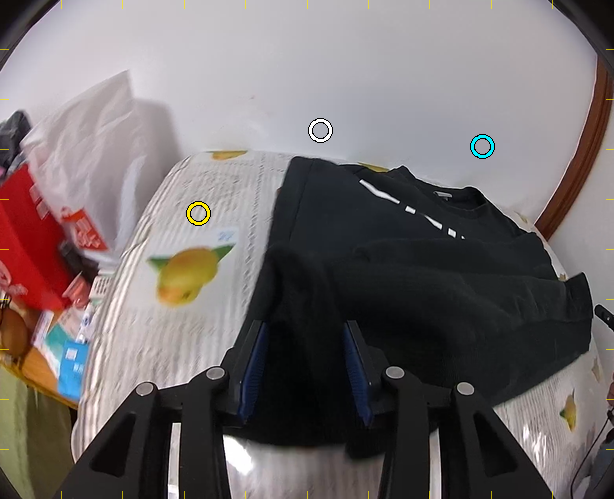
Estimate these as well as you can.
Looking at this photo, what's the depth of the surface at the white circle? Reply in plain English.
About 13.8 inches.
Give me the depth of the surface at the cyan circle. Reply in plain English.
Maybe 14.3 inches.
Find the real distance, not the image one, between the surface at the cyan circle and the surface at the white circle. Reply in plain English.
Looks like 13.1 inches.
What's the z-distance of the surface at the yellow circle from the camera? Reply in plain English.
I'd estimate 9.3 inches.
